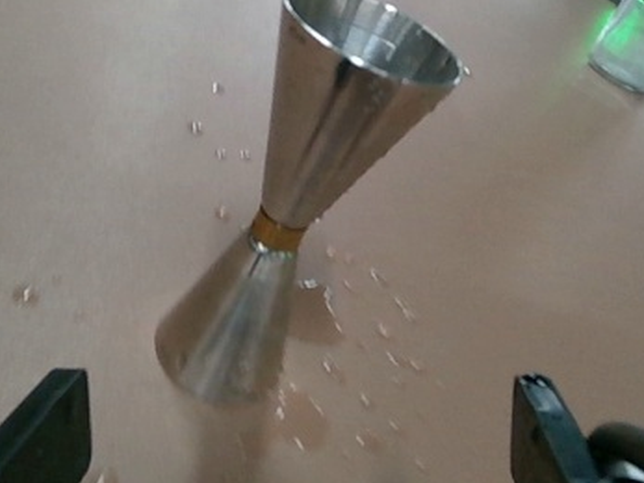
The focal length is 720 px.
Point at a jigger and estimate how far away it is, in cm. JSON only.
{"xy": [364, 69], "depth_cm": 15.9}
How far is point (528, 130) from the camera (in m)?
0.51
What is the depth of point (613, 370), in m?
0.31
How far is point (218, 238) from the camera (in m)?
0.27
